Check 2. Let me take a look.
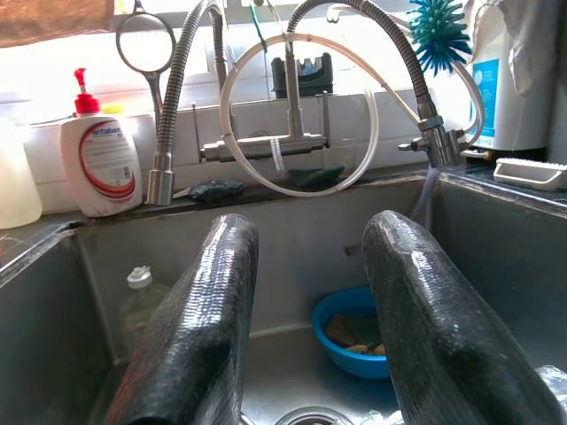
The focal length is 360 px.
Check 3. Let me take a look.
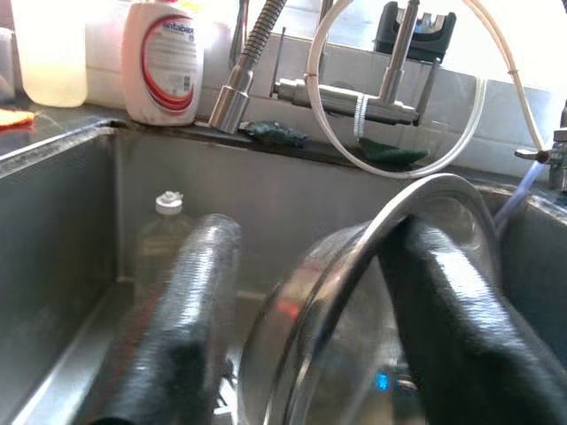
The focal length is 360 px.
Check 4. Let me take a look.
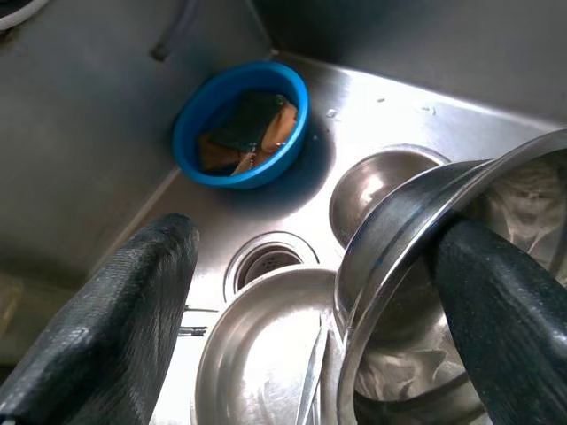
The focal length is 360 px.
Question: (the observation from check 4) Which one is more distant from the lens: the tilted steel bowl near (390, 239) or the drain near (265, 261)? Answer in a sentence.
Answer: It's the drain.

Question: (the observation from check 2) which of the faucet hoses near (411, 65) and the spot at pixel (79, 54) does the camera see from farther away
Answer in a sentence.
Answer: The spot at pixel (79, 54) lies farther out.

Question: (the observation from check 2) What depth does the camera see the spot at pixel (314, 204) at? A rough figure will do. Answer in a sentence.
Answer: The camera is 51 cm from the spot at pixel (314, 204).

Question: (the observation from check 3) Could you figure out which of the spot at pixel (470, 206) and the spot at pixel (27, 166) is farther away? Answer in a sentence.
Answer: I think the spot at pixel (27, 166).

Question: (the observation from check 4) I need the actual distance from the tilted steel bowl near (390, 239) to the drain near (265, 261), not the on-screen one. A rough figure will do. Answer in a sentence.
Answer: My estimate is 28 cm.

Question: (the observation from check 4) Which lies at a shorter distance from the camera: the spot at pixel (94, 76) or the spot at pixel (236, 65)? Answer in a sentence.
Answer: The spot at pixel (94, 76) is closer to the camera.

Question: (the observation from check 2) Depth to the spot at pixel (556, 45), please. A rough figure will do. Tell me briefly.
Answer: Around 41 cm.

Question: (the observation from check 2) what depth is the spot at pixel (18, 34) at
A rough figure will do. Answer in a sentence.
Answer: I'd say 46 cm.

